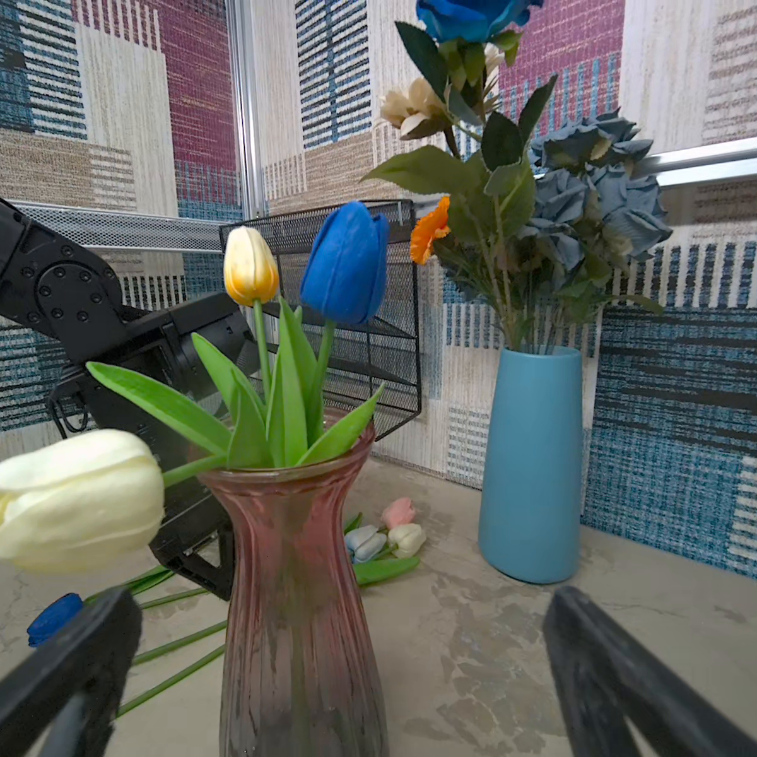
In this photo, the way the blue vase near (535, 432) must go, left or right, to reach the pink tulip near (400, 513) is left.
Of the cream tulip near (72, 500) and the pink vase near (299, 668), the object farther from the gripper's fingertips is the pink vase.
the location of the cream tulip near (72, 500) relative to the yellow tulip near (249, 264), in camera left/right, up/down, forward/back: 2.3 cm to the left, 9.5 cm down and 13.1 cm back
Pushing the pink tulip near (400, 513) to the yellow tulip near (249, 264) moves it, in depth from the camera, closer
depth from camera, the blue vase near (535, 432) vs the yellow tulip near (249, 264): farther
